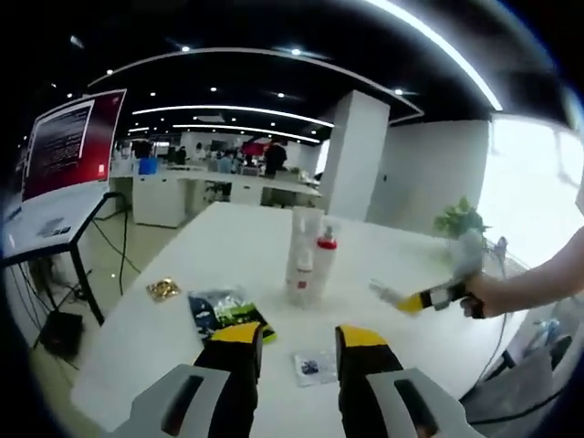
1. How far apart, point to point, are the point at (290, 141) and the bottles located at (308, 260)?
18.4 feet
2. How far are the point at (404, 183) and the point at (204, 363) from each other?
Somewhere around 11.4 feet.
3. Report the depth value at the point at (204, 363).
Estimated at 0.2 feet.
4. What depth does the camera see the bottles located at (308, 260) at?
1.1 feet, roughly.
5. Which of these two is further from the camera: the point at (404, 183), the point at (344, 134)?
I'd go with the point at (404, 183).
6. What's the z-distance of the point at (413, 144) from the camera?
It's roughly 8.6 feet from the lens.
7. What distance separates the point at (356, 237) from the point at (413, 144)?
~9.5 feet
